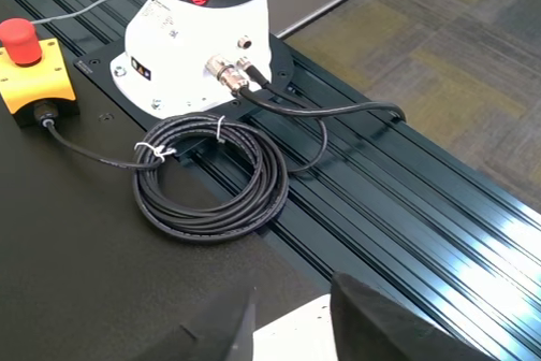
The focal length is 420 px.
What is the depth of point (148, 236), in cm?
41.8
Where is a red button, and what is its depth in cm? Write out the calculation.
Location: (17, 34)
Endpoints: (5, 46), (36, 36)
Size in pixels = sqrt((36 - 5)^2 + (46 - 36)^2) = 33 px
True size ≈ 3.4 cm
Distance from the camera = focal length * true size / size in pixels = 420 * 3.4 / 33 = 43.3 cm
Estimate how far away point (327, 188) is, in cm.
47.0
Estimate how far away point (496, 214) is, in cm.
46.8
